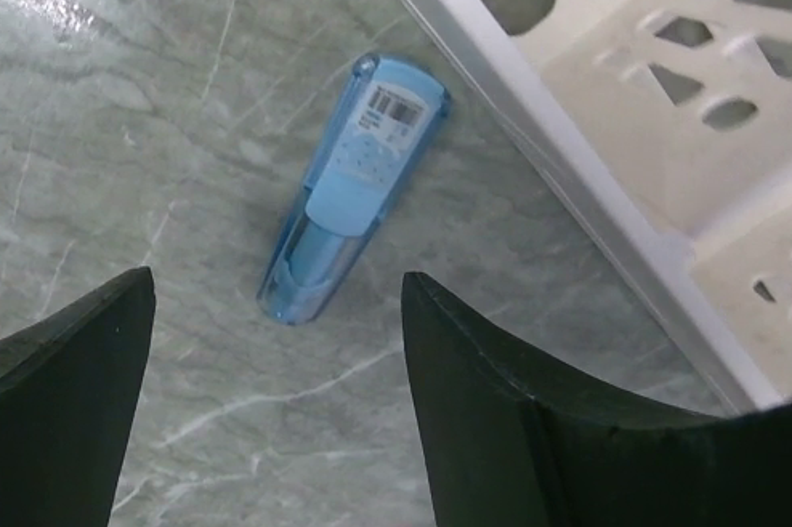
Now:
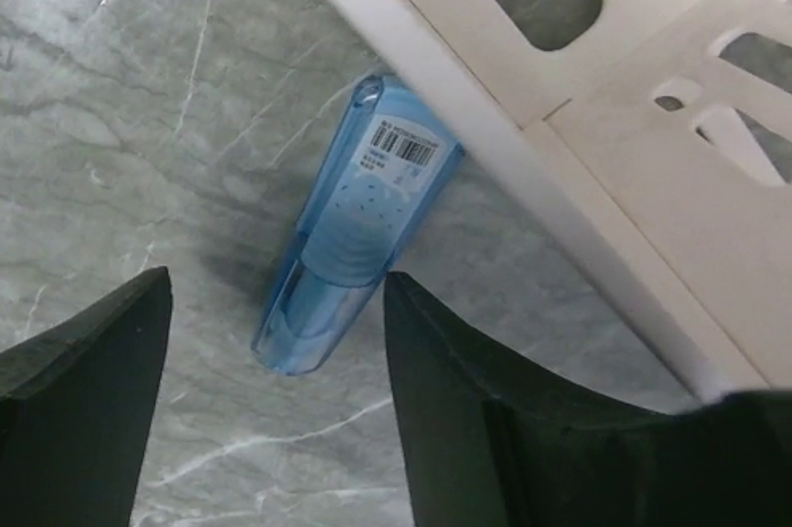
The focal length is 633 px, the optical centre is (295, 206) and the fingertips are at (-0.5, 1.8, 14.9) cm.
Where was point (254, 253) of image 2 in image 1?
[262, 212]
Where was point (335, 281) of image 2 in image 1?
[335, 230]
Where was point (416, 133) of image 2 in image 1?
[405, 97]
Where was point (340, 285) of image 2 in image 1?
[339, 235]
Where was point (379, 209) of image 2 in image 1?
[373, 163]
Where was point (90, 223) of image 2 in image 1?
[120, 181]
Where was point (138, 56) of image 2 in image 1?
[175, 32]
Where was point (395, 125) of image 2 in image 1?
[388, 90]
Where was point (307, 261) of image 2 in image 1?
[310, 213]
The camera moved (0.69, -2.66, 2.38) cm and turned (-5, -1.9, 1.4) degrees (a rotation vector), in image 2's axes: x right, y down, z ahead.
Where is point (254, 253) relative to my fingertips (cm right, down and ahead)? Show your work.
Match in image 1: (262, 212)
Lens distortion: small
With the camera's turn undone = (262, 212) rotated by (5, 1.9, -1.4) degrees = (282, 157)
Shift in y = 157 − 253 = -96 px
Pixels from centre = 157 − 206 = -49 px
Depth = (focal length × move down − pixels from centre × move ahead) / shift = (633 × (-2.66) − (-49) × 2.38) / (-96) = (-1683.78 − (-116.62)) / (-96) = -1567.16 / (-96) = 16.3 cm
Right of the camera = (x − centre x) × depth / focal length = (254 − 295) × 16.3 / 633 = -1.1 cm
Down from the camera = (y − centre y) × depth / focal length = (253 − 206) × 16.3 / 633 = 1.2 cm
From the fingertips = (right, down, depth) − fingertips = (-1.1, 1.2, 16.3) − (-0.5, 1.8, 14.9) = (-0.6, -0.6, 1.4) cm
Between the fingers? maybe
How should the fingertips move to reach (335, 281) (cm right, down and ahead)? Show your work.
Match in image 1: (335, 230)
Lens distortion: small
With the camera's turn undone = (335, 230) rotated by (5, 1.9, -1.4) degrees = (356, 173)
Shift in y = 173 − 281 = -108 px
Pixels from centre = 173 − 206 = -33 px
Depth = (focal length × move down − pixels from centre × move ahead) / shift = (633 × (-2.66) − (-33) × 2.38) / (-108) = (-1683.78 − (-78.54)) / (-108) = -1605.24 / (-108) = 14.9 cm
Right of the camera = (x − centre x) × depth / focal length = (335 − 295) × 14.9 / 633 = 0.9 cm
Down from the camera = (y − centre y) × depth / focal length = (281 − 206) × 14.9 / 633 = 1.8 cm
From the fingertips = (right, down, depth) − fingertips = (0.9, 1.8, 14.9) − (-0.5, 1.8, 14.9) = (1.4, 0.0, 0.0) cm
Between the fingers? yes
